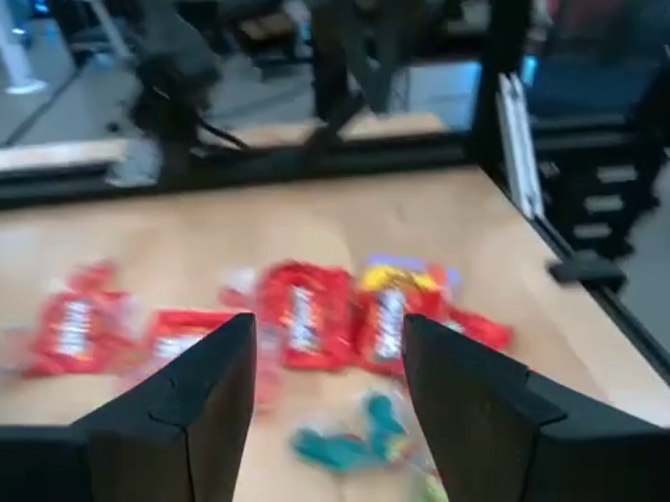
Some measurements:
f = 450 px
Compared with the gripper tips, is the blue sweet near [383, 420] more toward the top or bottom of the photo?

bottom

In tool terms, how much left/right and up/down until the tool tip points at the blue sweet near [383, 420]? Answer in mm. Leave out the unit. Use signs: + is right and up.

(45, -141)

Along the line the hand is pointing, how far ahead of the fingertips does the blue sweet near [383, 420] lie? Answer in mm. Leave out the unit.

137

